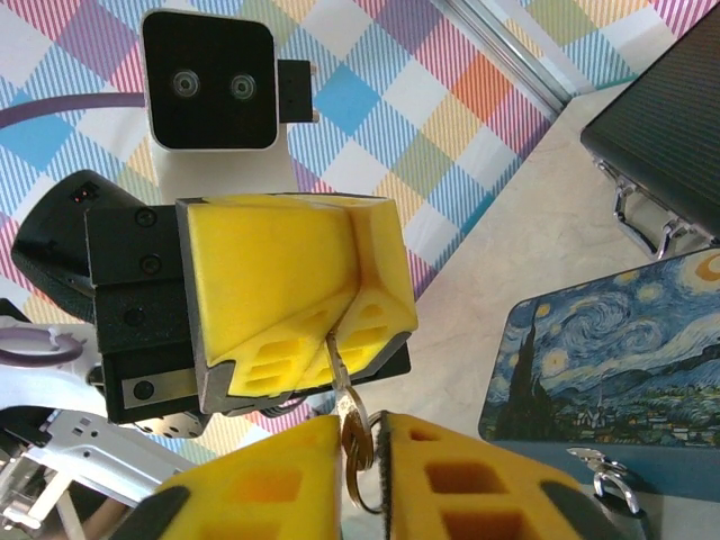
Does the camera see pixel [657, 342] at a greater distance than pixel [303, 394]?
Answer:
yes
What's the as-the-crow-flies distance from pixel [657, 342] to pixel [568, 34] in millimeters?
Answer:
roughly 589 millimeters
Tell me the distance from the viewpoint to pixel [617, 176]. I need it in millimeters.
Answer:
roughly 460 millimeters
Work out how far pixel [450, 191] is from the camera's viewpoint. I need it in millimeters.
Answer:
roughly 817 millimeters
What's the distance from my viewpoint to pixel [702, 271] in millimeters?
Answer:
roughly 262 millimeters
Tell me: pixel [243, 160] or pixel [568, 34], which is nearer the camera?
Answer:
pixel [243, 160]
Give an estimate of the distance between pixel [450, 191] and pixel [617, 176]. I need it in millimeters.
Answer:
roughly 373 millimeters
